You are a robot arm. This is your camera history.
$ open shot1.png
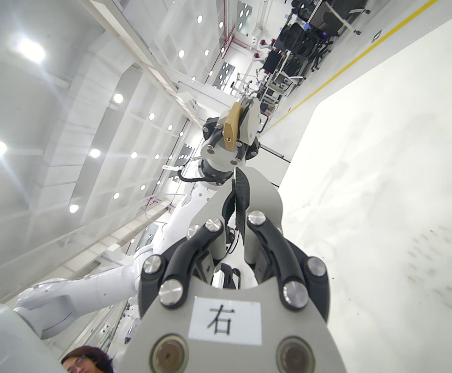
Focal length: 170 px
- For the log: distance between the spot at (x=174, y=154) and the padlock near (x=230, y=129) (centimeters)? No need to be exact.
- Around 715 centimetres.
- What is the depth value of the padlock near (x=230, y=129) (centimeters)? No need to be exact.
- It's 19 centimetres away.
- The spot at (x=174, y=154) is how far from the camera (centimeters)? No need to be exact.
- It's roughly 691 centimetres from the lens.
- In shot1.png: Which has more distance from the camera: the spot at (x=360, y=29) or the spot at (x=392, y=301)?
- The spot at (x=360, y=29), it's more distant.
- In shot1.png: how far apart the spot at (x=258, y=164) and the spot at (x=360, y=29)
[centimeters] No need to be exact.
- 247 centimetres or so.
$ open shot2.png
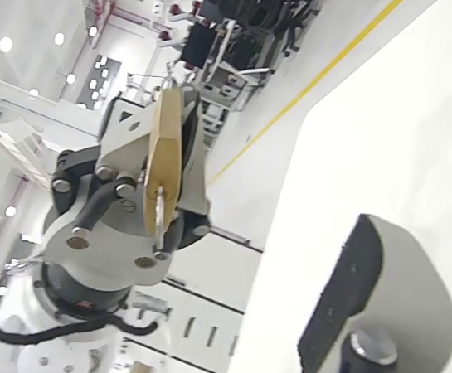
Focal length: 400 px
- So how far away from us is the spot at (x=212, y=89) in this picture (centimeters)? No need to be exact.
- About 568 centimetres.
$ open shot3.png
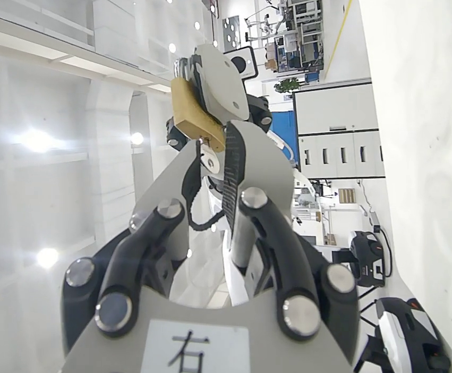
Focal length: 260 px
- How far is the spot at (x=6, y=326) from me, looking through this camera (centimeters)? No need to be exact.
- Maybe 388 centimetres.
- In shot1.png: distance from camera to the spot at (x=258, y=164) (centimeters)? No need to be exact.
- It's roughly 223 centimetres from the lens.
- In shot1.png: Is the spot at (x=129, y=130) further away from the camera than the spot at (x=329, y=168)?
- yes
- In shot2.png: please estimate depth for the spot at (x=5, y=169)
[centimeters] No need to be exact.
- About 601 centimetres.
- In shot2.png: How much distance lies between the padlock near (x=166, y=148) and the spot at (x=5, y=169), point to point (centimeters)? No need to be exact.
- Just about 683 centimetres.
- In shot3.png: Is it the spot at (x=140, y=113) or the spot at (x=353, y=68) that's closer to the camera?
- The spot at (x=353, y=68) is the nearer one.
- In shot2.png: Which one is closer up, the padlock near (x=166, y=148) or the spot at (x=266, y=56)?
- The padlock near (x=166, y=148), it seems.
